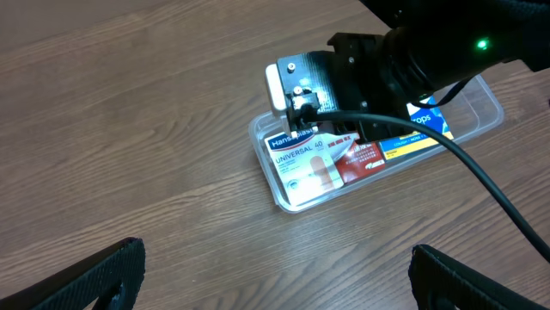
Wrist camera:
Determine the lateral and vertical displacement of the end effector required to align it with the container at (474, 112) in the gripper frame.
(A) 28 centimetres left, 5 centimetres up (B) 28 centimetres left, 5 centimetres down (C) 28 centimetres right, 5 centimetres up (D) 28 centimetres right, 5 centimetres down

(D)

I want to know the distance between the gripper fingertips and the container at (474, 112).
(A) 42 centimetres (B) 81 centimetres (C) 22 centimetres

(A)

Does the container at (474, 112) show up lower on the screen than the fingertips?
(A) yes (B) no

(B)

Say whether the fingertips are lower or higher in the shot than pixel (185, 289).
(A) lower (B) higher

(B)

